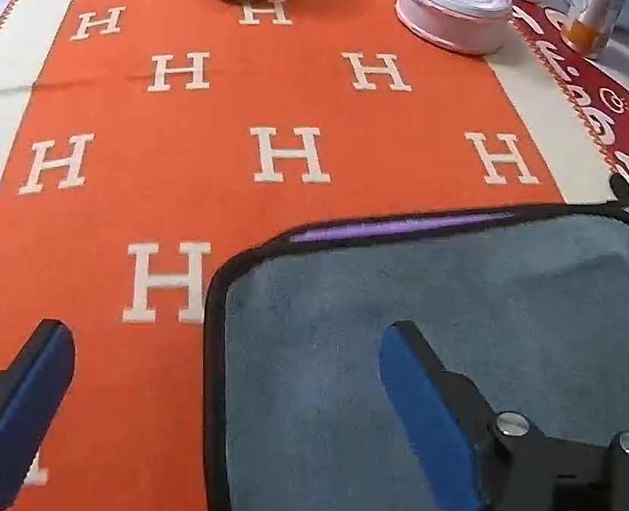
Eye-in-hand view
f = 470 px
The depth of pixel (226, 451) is 0.177 meters.
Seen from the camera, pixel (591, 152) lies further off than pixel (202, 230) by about 0.069 meters.
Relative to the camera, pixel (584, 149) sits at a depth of 0.323 meters.
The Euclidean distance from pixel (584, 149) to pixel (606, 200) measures 0.050 meters.
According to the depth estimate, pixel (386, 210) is 0.272 meters from the camera.
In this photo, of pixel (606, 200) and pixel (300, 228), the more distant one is pixel (606, 200).
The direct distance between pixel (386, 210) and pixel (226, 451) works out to 0.161 meters.
